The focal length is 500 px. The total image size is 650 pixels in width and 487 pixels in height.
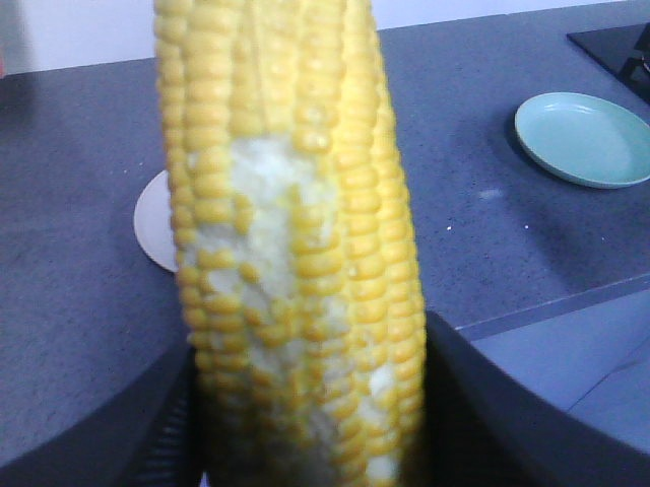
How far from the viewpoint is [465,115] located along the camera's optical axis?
816mm

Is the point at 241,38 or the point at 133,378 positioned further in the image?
the point at 133,378

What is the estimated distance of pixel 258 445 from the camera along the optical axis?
91 millimetres

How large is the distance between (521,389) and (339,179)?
0.046m

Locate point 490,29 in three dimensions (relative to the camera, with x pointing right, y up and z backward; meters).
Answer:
(0.356, 0.390, -1.017)

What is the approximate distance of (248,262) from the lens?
3.38 inches

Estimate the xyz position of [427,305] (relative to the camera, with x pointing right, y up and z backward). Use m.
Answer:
(0.129, -0.095, -0.573)

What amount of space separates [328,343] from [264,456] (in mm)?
24

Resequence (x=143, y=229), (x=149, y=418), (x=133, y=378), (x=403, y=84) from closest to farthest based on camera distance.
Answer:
(x=149, y=418)
(x=133, y=378)
(x=143, y=229)
(x=403, y=84)

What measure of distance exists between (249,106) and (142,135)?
2.359ft

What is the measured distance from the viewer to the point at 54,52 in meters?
0.804

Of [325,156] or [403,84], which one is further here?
[403,84]

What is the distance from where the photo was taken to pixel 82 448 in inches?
2.71

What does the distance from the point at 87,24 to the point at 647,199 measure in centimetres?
88.0

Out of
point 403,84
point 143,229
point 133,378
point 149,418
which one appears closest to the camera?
point 149,418

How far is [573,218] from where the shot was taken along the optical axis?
683 mm

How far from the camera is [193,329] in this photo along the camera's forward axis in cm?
9.3

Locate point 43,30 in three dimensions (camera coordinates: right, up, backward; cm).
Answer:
(-41.4, 29.4, -77.2)

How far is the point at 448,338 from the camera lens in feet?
0.328

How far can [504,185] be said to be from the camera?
0.714 m

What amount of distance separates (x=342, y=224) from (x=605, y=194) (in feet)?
2.455

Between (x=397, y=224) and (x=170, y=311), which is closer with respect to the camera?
(x=397, y=224)
